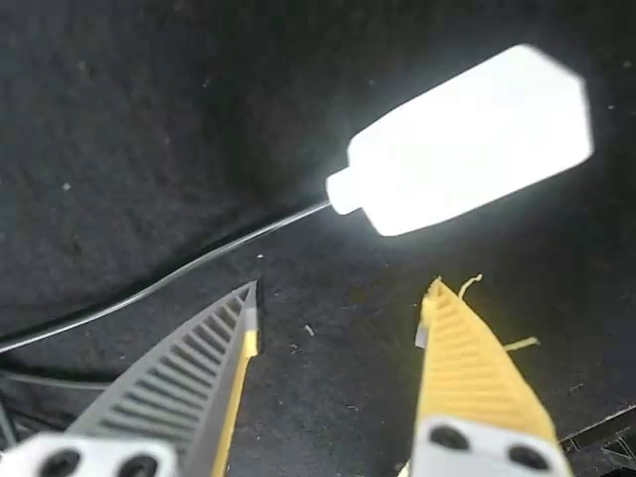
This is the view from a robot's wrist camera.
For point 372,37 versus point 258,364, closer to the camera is point 372,37.
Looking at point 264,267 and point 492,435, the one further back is point 264,267.
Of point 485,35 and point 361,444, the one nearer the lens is point 485,35.
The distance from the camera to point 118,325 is 15.5 centimeters.
